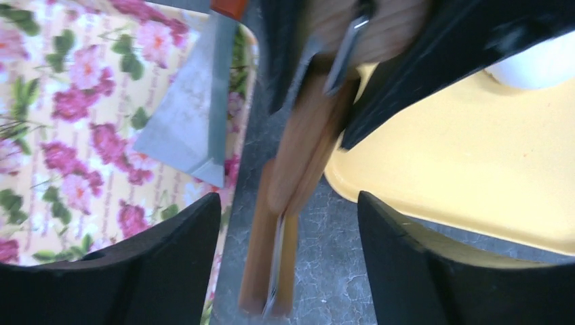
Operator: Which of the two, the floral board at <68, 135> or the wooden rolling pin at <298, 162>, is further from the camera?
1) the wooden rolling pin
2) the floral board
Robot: 2) the floral board
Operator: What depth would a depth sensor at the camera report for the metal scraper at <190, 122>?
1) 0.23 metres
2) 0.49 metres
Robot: 1) 0.23 metres
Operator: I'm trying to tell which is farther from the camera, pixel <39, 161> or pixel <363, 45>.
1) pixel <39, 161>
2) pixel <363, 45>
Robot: 1) pixel <39, 161>
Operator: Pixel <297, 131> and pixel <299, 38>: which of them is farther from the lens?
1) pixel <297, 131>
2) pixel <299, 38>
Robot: 1) pixel <297, 131>
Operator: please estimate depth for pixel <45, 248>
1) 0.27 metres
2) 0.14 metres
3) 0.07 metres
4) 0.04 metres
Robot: 1) 0.27 metres
